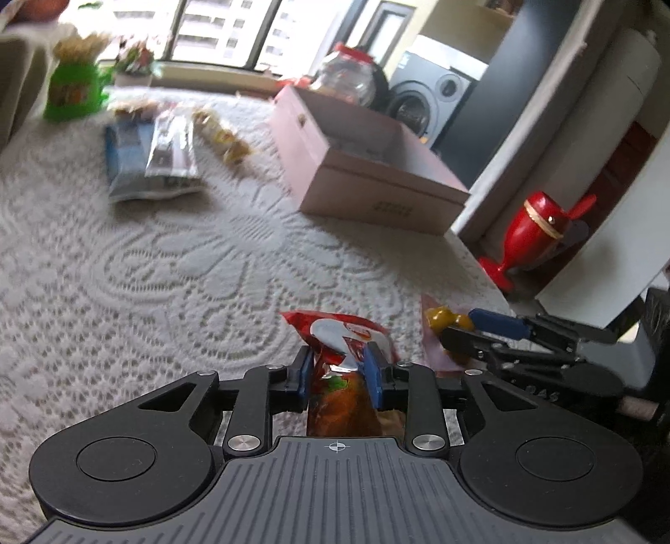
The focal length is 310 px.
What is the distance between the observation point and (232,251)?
21.5cm

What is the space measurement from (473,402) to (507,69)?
175.1 cm

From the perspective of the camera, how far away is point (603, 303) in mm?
1279

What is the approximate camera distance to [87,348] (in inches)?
4.85

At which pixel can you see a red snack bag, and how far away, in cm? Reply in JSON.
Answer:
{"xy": [341, 335], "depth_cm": 15.3}

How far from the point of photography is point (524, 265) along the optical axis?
140.8 centimetres

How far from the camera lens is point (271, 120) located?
0.379 meters

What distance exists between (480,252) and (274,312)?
165.8cm

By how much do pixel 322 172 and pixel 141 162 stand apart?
0.507 feet

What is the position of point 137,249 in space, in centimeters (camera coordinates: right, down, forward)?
(-13.1, -1.8, 18.0)

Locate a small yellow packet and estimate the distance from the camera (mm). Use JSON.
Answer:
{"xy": [222, 134], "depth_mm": 285}

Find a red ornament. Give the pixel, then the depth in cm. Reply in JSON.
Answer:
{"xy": [532, 239], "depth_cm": 124.1}

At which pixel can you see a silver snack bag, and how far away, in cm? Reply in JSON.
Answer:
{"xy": [155, 159], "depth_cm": 21.6}

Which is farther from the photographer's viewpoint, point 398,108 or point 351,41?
point 351,41

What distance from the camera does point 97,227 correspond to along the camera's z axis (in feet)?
0.568

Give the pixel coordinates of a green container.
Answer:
(71, 92)

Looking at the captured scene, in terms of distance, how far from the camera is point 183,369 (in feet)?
0.474

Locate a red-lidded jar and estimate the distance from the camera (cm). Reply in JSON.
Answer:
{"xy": [348, 75], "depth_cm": 39.7}

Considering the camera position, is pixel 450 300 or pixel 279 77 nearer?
pixel 450 300

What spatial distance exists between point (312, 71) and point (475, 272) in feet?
8.536

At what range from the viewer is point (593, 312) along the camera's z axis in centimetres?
132.7

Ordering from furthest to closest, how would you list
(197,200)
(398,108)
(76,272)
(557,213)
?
1. (398,108)
2. (557,213)
3. (197,200)
4. (76,272)

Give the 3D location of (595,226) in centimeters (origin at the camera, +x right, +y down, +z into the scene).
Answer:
(146.0, -28.4, 129.5)
